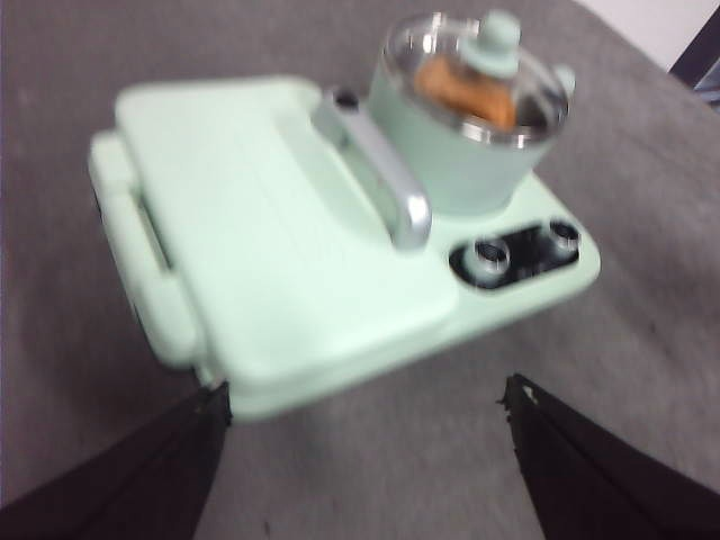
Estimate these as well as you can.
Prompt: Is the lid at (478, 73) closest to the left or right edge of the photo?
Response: right

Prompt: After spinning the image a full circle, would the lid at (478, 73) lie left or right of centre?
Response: right

